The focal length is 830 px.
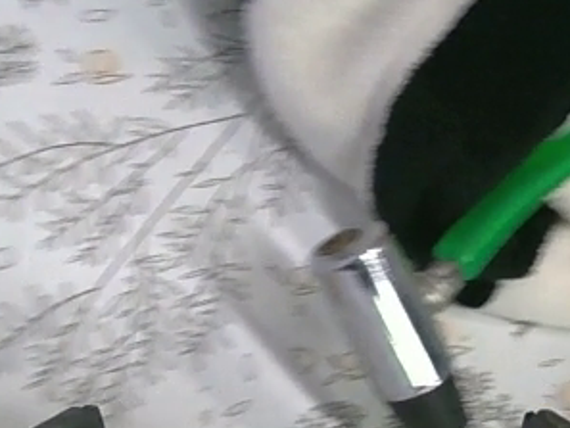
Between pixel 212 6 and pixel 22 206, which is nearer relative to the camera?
pixel 22 206

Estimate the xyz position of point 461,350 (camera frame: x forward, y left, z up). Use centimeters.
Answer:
(24.8, -5.4, -4.2)

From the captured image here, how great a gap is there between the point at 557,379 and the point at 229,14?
0.151 meters

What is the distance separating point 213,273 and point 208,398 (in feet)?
0.116

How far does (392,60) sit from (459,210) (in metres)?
0.043

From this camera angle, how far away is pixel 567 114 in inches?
9.12

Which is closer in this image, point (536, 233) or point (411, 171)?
point (411, 171)

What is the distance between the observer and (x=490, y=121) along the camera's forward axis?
0.711 feet

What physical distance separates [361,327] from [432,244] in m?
0.043

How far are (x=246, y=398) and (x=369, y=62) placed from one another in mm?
97

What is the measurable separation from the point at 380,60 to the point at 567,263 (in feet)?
0.275

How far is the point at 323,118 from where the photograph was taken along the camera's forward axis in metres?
0.229

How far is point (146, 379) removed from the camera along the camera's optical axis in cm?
22.4

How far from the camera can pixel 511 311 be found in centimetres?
24.7

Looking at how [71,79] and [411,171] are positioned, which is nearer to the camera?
[411,171]

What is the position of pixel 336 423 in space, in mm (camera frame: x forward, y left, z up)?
(234, -15, -61)

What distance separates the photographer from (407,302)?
194mm

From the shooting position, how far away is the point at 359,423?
9.26 inches

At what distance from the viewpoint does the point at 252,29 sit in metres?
0.229

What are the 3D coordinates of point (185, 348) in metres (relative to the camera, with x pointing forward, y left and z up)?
(0.229, 0.028, -0.038)

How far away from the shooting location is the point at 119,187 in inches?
9.27
